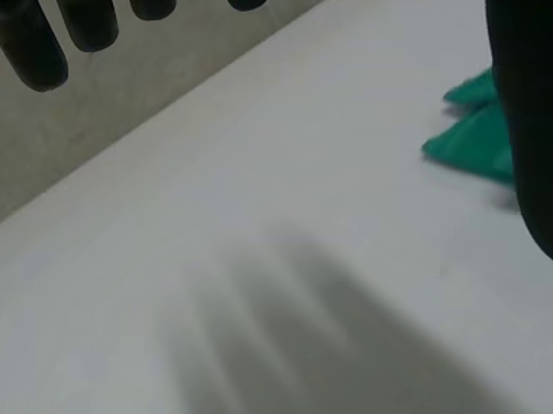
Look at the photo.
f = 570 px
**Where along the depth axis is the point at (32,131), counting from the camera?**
64.6 cm

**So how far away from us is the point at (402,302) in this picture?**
22.6 cm

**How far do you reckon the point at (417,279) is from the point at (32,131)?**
54.8 cm

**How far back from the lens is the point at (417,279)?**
23.2 cm

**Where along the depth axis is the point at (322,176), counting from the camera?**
33.8 cm

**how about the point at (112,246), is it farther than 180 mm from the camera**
Yep

